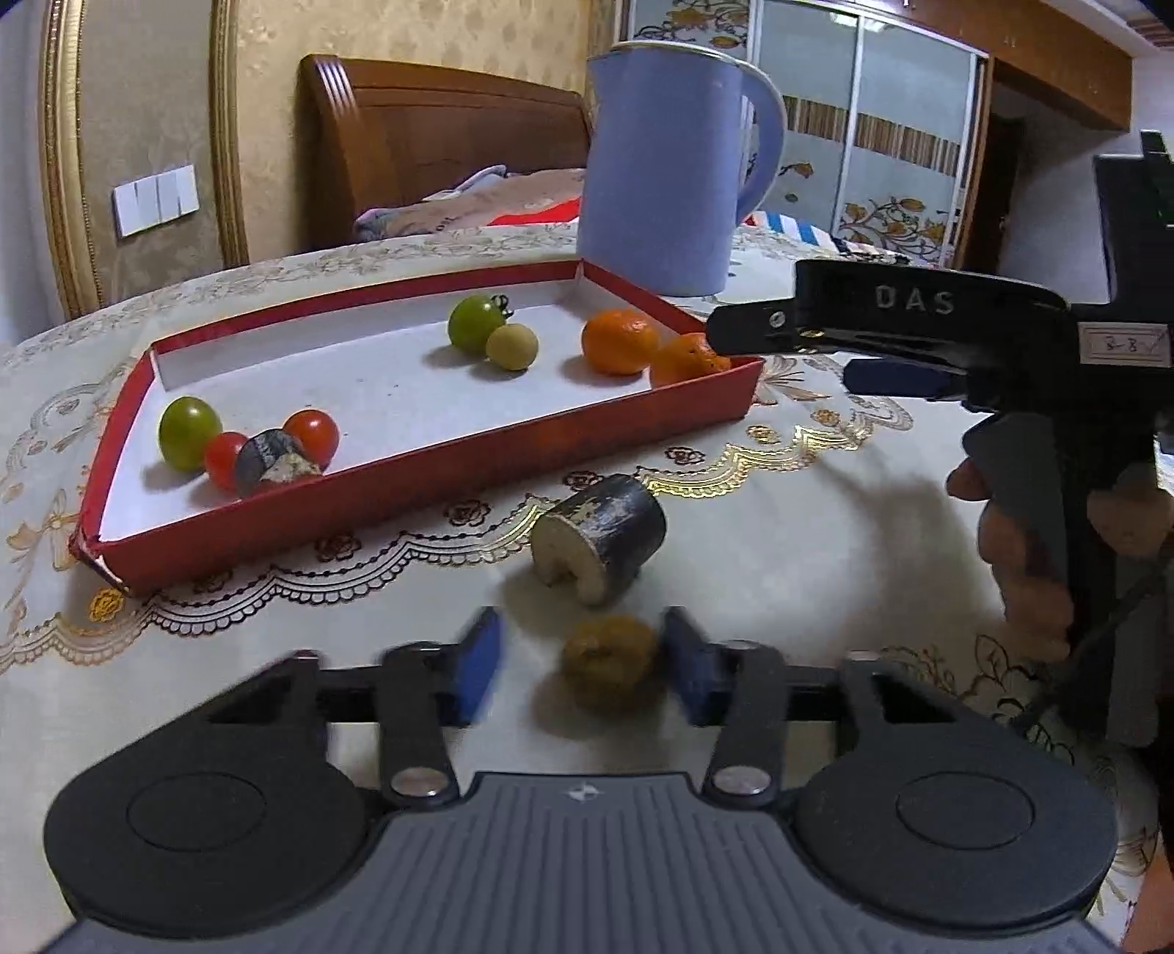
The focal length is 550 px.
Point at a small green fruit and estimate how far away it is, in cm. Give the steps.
Position in the image: (511, 346)
Edges: (485, 347), (538, 347)
Apparent size = 538 − 485 = 53 px
Actual size ≈ 3.0 cm
Distance from the camera = focal length × actual size / apparent size = 550 × 3.0 / 53 = 31.1 cm
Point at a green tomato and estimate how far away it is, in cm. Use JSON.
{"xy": [189, 422], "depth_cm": 20.5}
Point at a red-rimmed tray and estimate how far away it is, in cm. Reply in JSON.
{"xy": [434, 425], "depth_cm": 26.4}
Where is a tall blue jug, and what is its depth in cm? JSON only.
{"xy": [666, 197], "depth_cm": 42.0}
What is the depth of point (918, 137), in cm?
241.6
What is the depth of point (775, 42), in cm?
244.1
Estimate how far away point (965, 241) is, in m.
2.66
